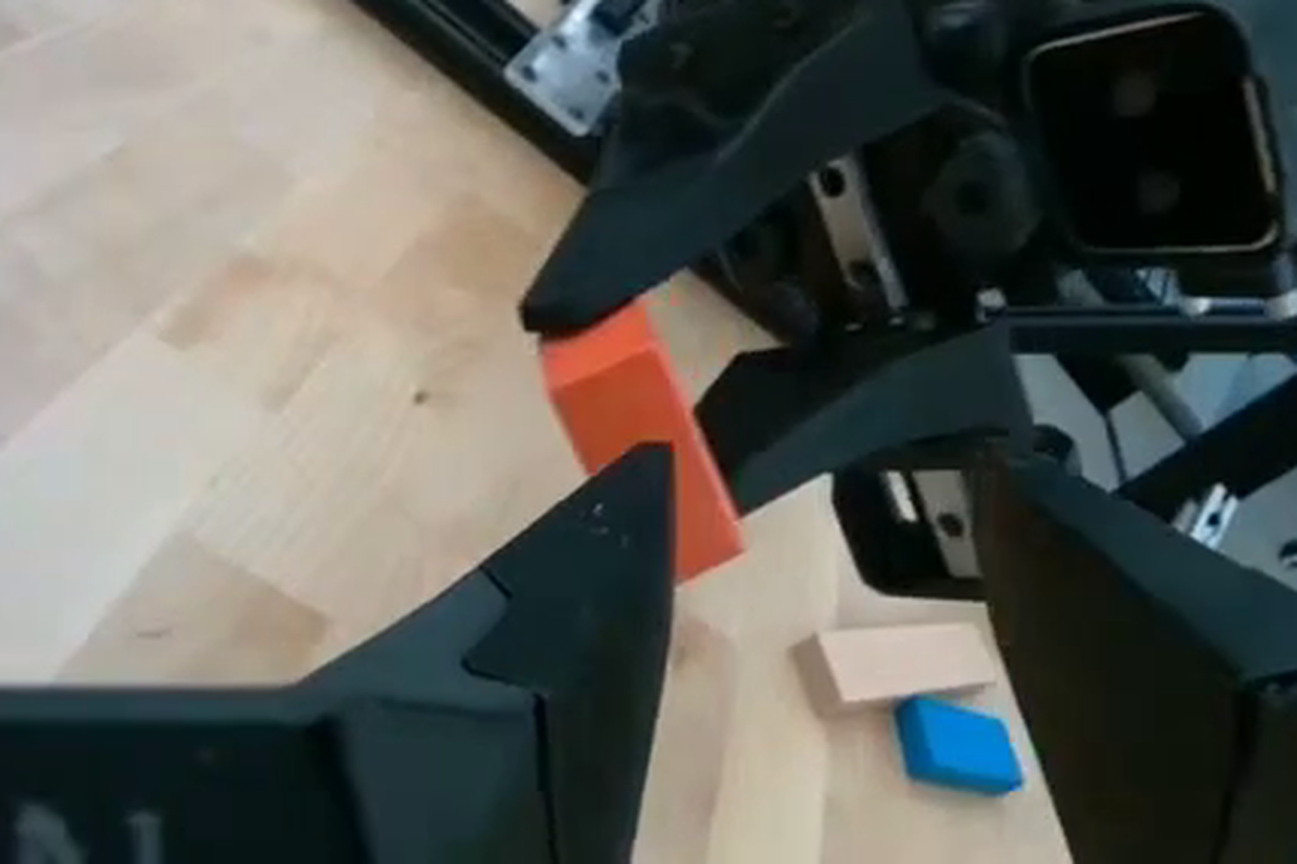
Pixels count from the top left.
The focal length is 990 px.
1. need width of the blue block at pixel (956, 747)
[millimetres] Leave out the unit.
33
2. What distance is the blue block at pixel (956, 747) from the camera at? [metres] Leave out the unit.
0.405
